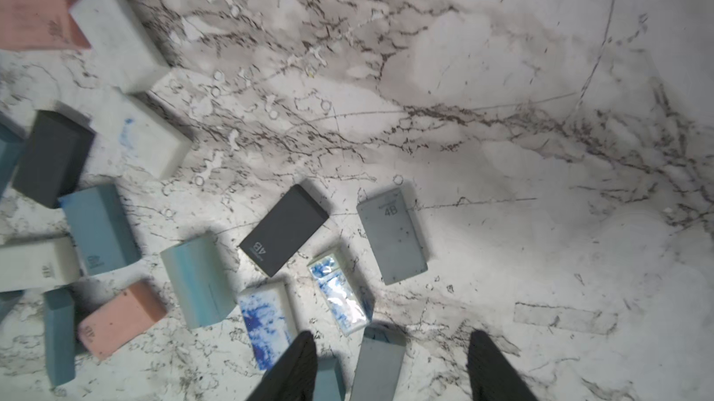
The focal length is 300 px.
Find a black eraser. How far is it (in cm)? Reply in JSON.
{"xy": [295, 216], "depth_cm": 15.8}
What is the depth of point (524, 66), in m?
0.153
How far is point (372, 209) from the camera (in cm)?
15.5
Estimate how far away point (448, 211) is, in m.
0.165
